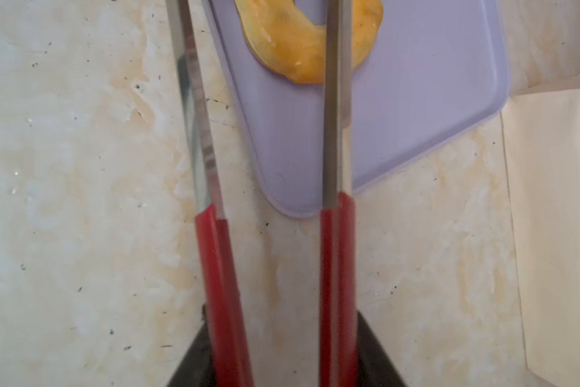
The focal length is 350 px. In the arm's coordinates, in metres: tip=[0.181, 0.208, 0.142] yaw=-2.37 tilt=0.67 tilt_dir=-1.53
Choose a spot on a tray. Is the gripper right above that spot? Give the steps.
Tray: pixel (430, 84)
Where the gripper would land: (174, 235)
Error right in the picture ~ 0.209 m
Error up in the picture ~ 0.098 m
Picture right, in the arm's axes = (cos(yaw), sin(yaw)) = (cos(-2.37), sin(-2.37)) = (-0.717, -0.697)
Picture up, in the arm's axes = (-sin(yaw), cos(yaw)) = (0.697, -0.717)
Move = error right * picture right + error up * picture up = 0.209 * (-0.717, -0.697) + 0.098 * (0.697, -0.717) = (-0.082, -0.216) m
Target = tip + move = (0.181, 0.208) + (-0.082, -0.216) = (0.099, -0.008) m
Distance to move = sqrt((-0.082)**2 + (-0.216)**2) = 0.231 m
Lined up (within 0.02 m)? 0.231 >= 0.02, so no
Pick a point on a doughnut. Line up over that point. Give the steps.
Doughnut: pixel (283, 38)
Where the gripper would land: (174, 235)
Error right in the picture ~ 0.056 m
Error up in the picture ~ 0.109 m
Picture right, in the arm's axes = (cos(yaw), sin(yaw)) = (cos(-2.37), sin(-2.37)) = (-0.717, -0.697)
Picture up, in the arm's axes = (-sin(yaw), cos(yaw)) = (0.697, -0.717)
Move = error right * picture right + error up * picture up = 0.056 * (-0.717, -0.697) + 0.109 * (0.697, -0.717) = (0.036, -0.117) m
Target = tip + move = (0.181, 0.208) + (0.036, -0.117) = (0.217, 0.091) m
Distance to move = sqrt(0.036**2 + (-0.117)**2) = 0.122 m
Lined up to begin with (within 0.02 m)? 0.122 >= 0.02, so no
